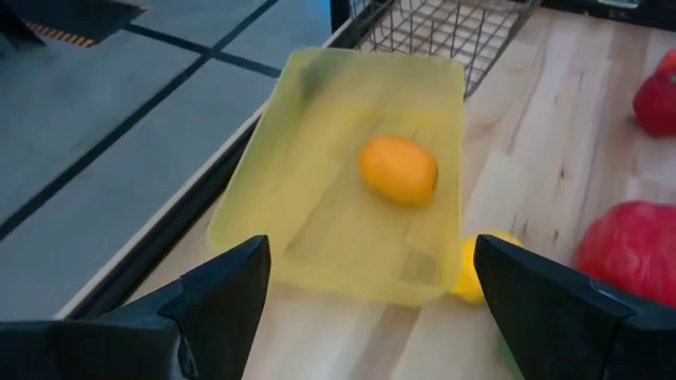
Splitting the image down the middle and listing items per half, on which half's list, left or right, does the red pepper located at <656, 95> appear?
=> right
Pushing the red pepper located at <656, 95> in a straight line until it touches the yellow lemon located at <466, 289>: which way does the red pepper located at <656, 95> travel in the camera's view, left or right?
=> left
